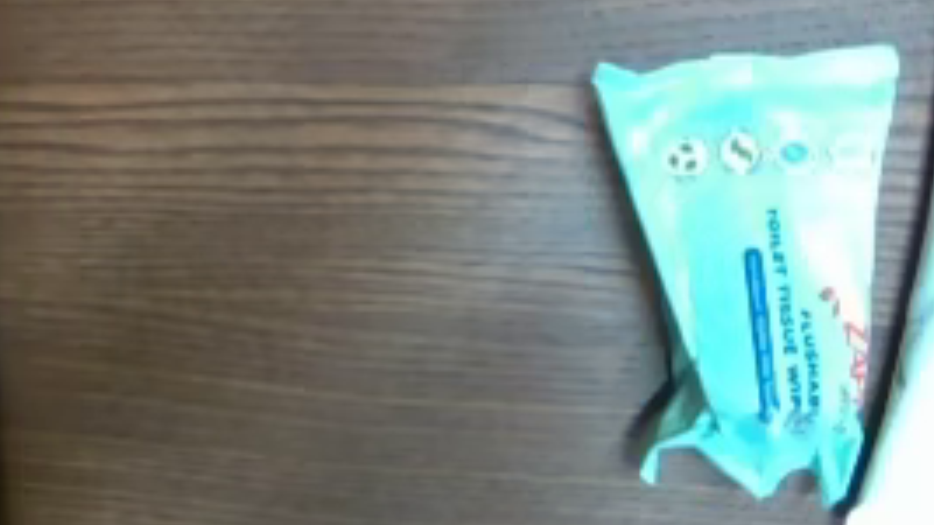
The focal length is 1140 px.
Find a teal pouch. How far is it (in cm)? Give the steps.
Pixel: (743, 134)
Edge pixels: (745, 58), (775, 487)
Size in pixels = √((775 - 745)² + (487 - 58)²) = 430 px
Real size ≈ 12.0 cm
Distance from the camera = focal length · real size / size in pixels = 1140 · 12.0 / 430 = 31.8 cm
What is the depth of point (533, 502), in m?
0.349
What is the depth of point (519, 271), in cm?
35.2
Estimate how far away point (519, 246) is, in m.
0.352
